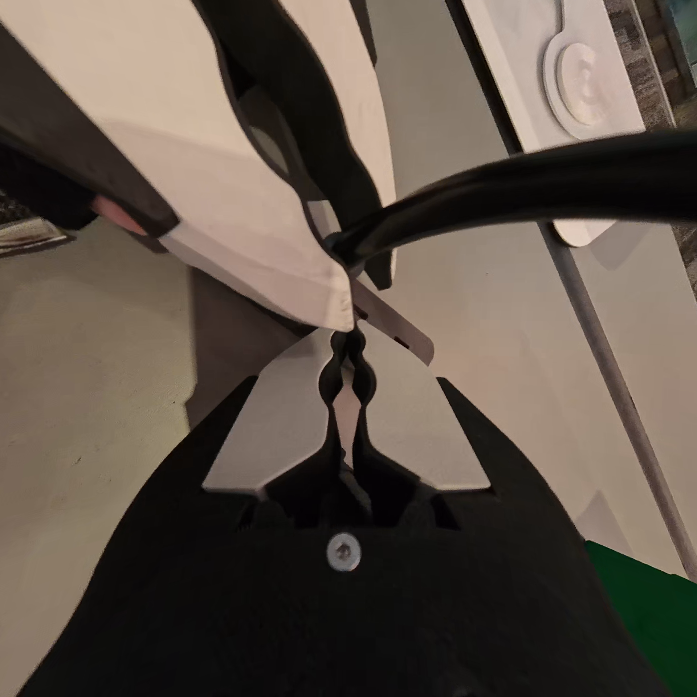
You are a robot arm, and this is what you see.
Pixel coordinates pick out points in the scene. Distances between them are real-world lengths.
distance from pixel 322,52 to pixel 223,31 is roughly 21 mm
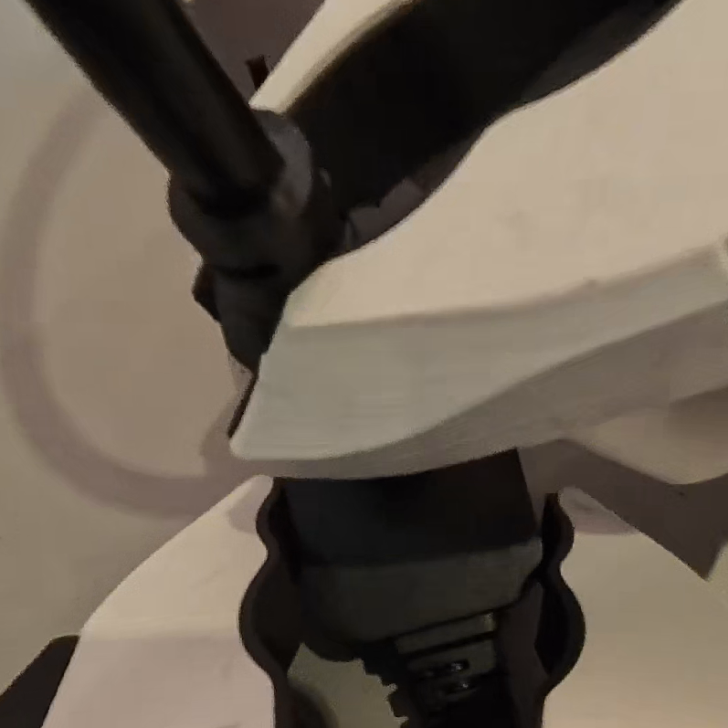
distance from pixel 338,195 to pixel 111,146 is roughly 112 mm
